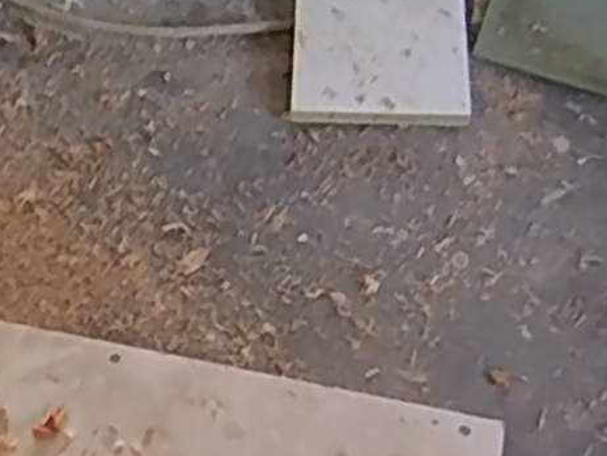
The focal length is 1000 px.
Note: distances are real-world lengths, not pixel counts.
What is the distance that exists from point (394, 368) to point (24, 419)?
1.136 ft

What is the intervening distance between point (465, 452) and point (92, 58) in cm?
58.9

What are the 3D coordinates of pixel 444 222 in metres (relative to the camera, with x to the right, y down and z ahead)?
(0.125, -0.006, 0.912)

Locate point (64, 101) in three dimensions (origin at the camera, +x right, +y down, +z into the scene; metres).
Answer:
(-0.235, -0.124, 0.967)

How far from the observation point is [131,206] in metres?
0.914

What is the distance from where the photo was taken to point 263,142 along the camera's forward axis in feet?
3.111

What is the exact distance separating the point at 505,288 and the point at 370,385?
14.7 cm

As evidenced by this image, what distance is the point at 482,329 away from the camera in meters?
0.859

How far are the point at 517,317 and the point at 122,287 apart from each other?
0.341 metres

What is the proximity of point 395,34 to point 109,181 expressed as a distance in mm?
311

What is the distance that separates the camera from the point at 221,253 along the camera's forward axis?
0.890 metres

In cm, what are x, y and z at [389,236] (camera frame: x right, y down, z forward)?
(7.6, 0.7, 90.9)

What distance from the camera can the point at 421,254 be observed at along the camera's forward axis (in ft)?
2.944

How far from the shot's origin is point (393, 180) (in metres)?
0.930

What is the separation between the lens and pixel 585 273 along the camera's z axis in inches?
34.72

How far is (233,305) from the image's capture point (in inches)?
34.03

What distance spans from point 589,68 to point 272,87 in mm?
303

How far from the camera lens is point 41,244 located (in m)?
0.890

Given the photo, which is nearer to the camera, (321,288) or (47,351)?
(47,351)
